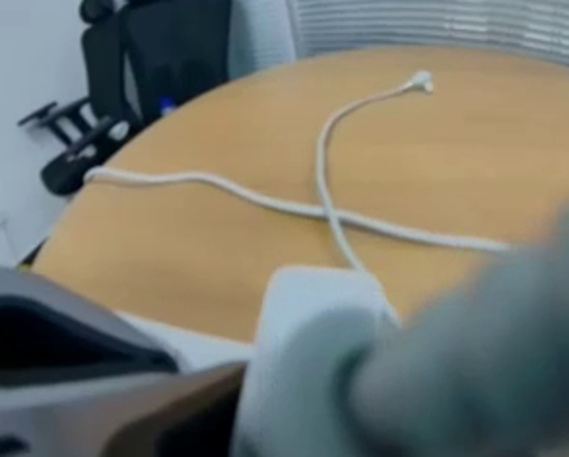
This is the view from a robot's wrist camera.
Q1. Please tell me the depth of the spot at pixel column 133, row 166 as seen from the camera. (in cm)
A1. 39

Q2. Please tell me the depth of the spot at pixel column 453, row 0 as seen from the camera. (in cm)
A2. 51

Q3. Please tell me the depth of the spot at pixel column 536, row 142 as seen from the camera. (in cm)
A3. 25

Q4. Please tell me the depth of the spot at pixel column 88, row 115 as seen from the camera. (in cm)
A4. 148

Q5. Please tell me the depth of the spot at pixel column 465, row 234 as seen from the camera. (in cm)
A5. 19

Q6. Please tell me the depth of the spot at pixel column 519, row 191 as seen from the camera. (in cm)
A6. 21

